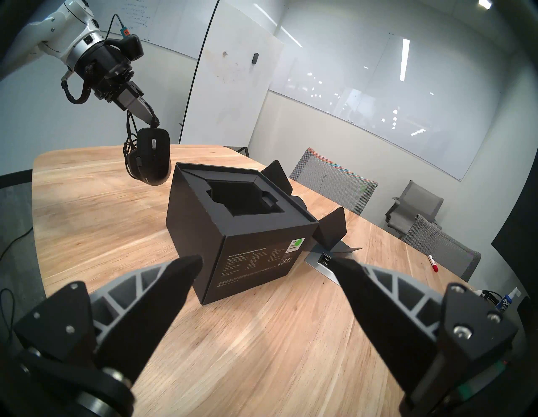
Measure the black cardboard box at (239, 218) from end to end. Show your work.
Actual size ≈ 27.0 cm
Edges: (219, 166), (265, 282)
Apparent size = √((265 - 219)² + (282 - 166)²) = 125 px
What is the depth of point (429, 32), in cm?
173.8
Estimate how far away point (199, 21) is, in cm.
175.2
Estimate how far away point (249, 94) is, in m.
2.53
